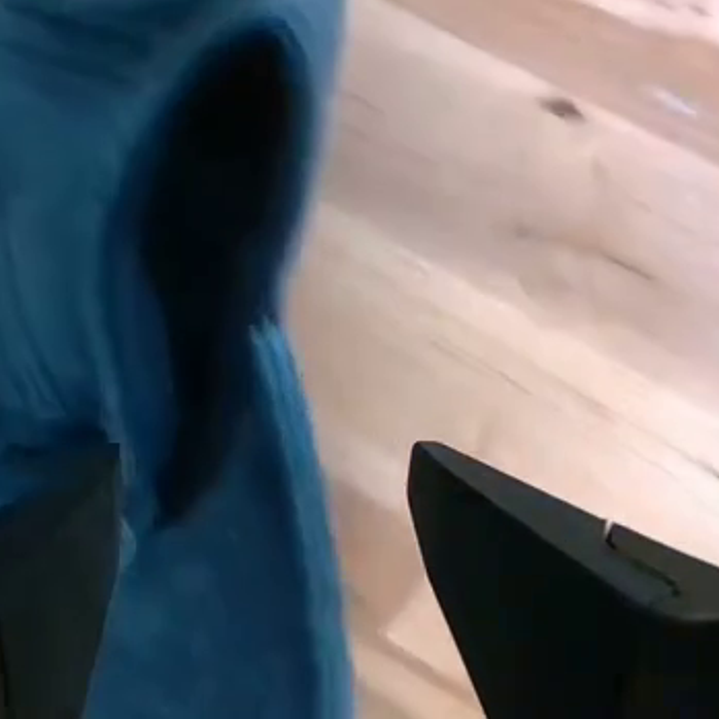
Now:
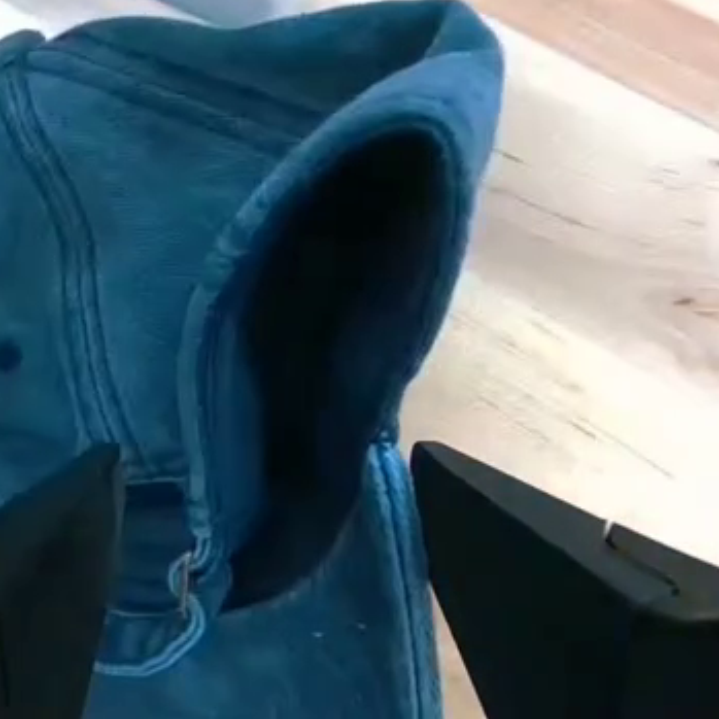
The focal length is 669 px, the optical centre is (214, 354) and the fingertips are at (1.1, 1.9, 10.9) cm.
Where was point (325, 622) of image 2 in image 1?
[238, 522]
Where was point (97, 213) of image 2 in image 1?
[3, 164]
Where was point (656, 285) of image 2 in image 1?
[495, 214]
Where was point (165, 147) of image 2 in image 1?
[58, 95]
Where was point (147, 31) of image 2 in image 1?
out of view
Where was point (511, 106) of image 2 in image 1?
[364, 57]
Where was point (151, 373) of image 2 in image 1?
[60, 312]
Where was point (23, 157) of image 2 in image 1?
out of view
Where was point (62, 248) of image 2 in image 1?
out of view
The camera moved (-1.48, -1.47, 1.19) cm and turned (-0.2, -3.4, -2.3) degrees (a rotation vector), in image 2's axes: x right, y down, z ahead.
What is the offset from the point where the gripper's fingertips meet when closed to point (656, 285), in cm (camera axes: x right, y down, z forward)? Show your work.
Match in image 1: (495, 214)
Lens distortion: small
With the camera's turn undone = (495, 214) rotated by (0.2, 3.4, 2.3) degrees = (549, 220)
Disparity in x = 549 − 656 = -107 px
Pixels from centre = 549 − 214 = 335 px
Depth = (focal length × move right − pixels from centre × move ahead) ÷ disparity = (669 × (-1.48) − 335 × 1.19) ÷ (-107) = (-990.12 − 398.65) ÷ (-107) = -1388.77 ÷ (-107) = 13.0 cm
Right of the camera = (x − centre x) × depth ÷ focal length = (656 − 214) × 13.0 ÷ 669 = 8.6 cm
Down from the camera = (y − centre y) × depth ÷ focal length = (285 − 354) × 13.0 ÷ 669 = -1.3 cm
Offset = (right, down, depth) − fingertips = (8.6, -1.3, 13.0) − (1.1, 1.9, 10.9) = (7.5, -3.2, 2.1) cm
Between the fingers? no
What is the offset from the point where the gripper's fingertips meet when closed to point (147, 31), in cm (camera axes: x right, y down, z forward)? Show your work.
Match in image 1: out of view, so can't triangulate
Depth ≈ 14.0 cm
Right of the camera = (x − centre x) × depth ÷ focal length = (147 − 214) × 14.0 ÷ 669 = -1.4 cm
Down from the camera = (y − centre y) × depth ÷ focal length = (31 − 354) × 14.0 ÷ 669 = -6.8 cm
Offset = (right, down, depth) − fingertips = (-1.4, -6.8, 14.0) − (1.1, 1.9, 10.9) = (-2.5, -8.7, 3.1) cm
Between the fingers? no
